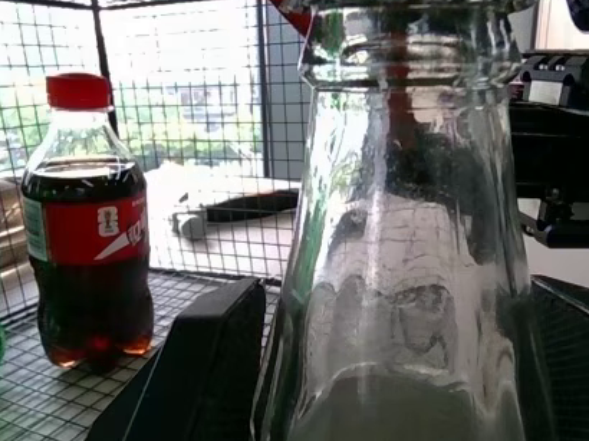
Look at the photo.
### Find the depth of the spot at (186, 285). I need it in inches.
17.3 inches

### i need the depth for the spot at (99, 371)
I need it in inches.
12.9 inches

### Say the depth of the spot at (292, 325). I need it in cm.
7.8 centimeters

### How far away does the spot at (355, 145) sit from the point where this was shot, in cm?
8.1 centimeters

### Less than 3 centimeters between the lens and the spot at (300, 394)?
nope

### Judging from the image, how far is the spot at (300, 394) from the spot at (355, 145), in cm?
3.5 centimeters

